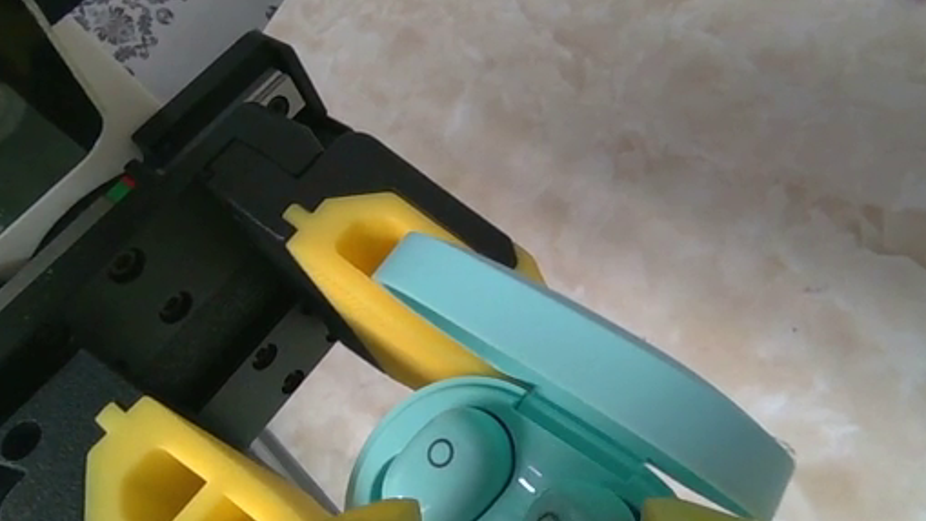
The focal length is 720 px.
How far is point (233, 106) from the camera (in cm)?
14.0
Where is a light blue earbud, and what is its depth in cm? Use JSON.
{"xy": [452, 469], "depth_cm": 10.2}
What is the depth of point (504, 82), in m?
0.455
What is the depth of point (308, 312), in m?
0.164
